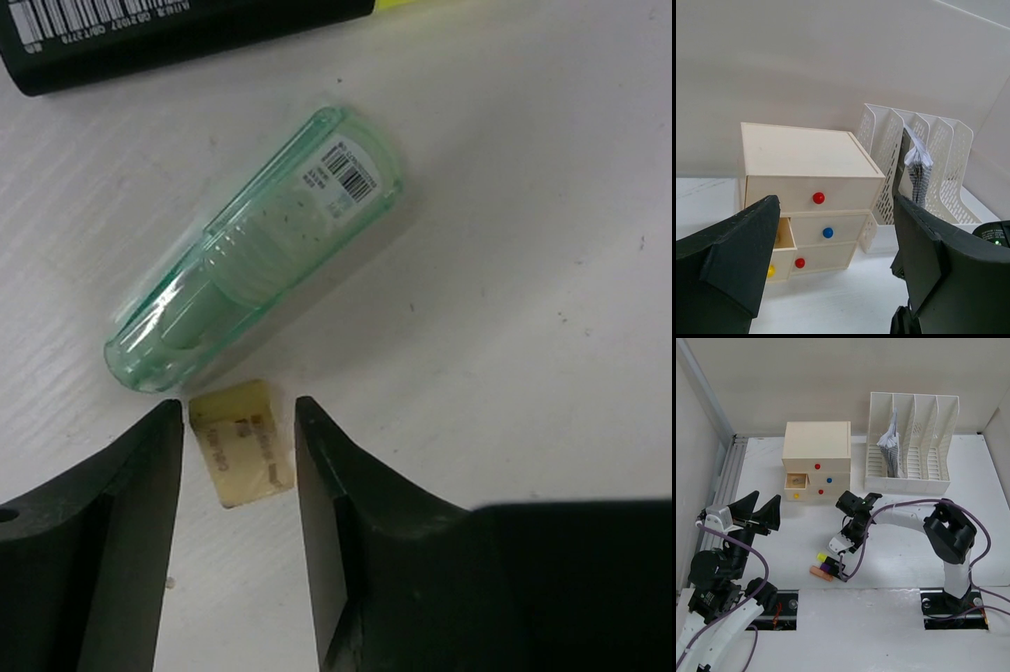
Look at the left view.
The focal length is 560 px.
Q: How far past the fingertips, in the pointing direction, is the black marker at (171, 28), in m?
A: 0.031 meters more.
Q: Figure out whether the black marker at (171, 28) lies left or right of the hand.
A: Confirmed: left.
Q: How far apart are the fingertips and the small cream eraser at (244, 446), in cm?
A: Approximately 1.1 centimeters.
